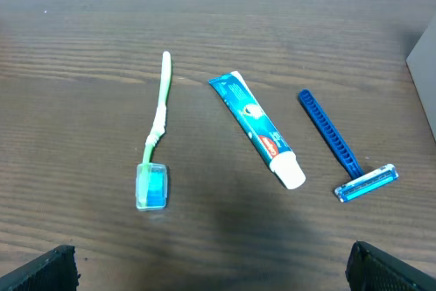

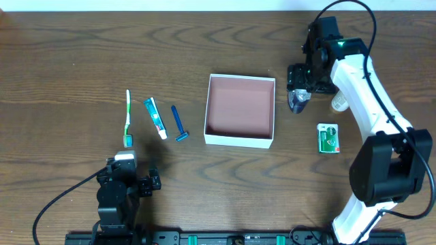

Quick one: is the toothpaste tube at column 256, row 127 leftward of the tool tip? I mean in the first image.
nope
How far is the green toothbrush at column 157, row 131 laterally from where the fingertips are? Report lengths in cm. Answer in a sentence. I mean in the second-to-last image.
Centering the tool tip on the green toothbrush at column 157, row 131 calls for a sideways translation of 4.3 cm to the left.
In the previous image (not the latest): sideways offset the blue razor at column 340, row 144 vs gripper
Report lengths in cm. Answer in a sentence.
Lining my fingers up with the blue razor at column 340, row 144 takes a sideways move of 11.4 cm to the right.
